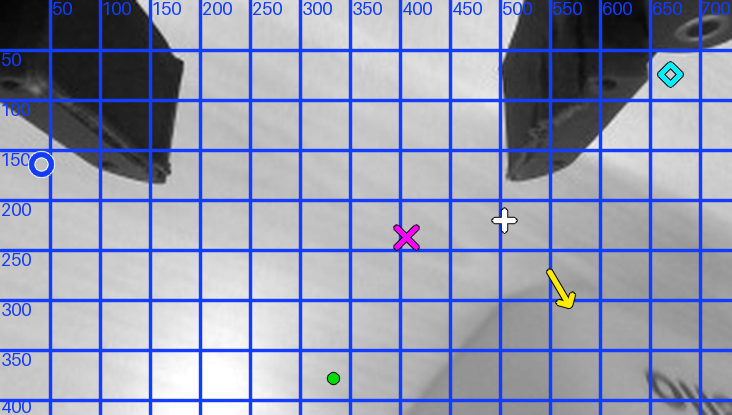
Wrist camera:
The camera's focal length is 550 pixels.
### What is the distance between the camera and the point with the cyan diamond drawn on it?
The picture puts the point with the cyan diamond drawn on it at a depth of 17.3 cm.

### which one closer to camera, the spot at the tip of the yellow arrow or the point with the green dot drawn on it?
Between the spot at the tip of the yellow arrow and the point with the green dot drawn on it, the lens is nearest to the spot at the tip of the yellow arrow.

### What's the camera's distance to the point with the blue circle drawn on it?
Along the camera's viewing axis, the point with the blue circle drawn on it is 20.1 cm out.

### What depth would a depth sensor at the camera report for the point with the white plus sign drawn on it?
From where the picture was taken, the point with the white plus sign drawn on it is about 20.6 cm away.

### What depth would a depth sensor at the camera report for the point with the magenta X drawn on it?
From where the picture was taken, the point with the magenta X drawn on it is about 21.2 cm away.

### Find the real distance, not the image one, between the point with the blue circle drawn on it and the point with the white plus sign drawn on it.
Between the point with the blue circle drawn on it and the point with the white plus sign drawn on it, the distance is 17.1 cm.

